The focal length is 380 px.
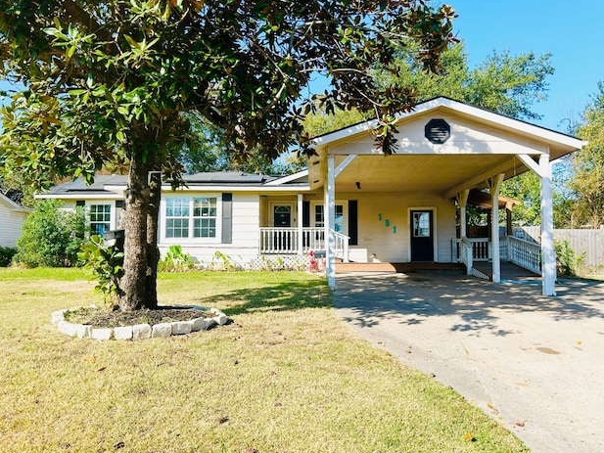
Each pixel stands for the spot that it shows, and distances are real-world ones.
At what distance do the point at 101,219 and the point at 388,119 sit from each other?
12.5m

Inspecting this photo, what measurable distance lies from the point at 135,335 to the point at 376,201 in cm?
1163

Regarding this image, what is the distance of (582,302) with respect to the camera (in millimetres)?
7338

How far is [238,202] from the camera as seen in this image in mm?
13606

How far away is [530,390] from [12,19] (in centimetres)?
597

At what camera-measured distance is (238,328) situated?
5.11 meters

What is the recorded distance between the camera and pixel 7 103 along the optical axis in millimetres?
5578

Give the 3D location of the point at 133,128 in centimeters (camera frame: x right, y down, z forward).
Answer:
(-200, -116, 462)

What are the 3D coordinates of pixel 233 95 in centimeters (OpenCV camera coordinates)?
(-82, -157, 462)

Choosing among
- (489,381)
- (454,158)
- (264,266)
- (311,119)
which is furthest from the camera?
(311,119)

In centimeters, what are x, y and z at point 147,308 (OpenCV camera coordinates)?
(-215, 114, 536)

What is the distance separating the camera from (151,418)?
103 inches

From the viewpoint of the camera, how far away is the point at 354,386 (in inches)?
126

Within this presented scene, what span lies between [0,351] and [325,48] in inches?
225

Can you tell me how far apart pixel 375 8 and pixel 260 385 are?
526 cm

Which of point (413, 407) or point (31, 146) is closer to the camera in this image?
point (413, 407)

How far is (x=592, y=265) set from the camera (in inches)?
529

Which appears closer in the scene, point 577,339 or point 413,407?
point 413,407

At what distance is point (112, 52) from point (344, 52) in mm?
3144

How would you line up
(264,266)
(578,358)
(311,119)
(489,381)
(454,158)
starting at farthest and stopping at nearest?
(311,119) > (264,266) > (454,158) > (578,358) > (489,381)

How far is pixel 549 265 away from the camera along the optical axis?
8.03 metres

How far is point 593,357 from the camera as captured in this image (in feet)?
13.5

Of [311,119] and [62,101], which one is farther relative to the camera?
[311,119]
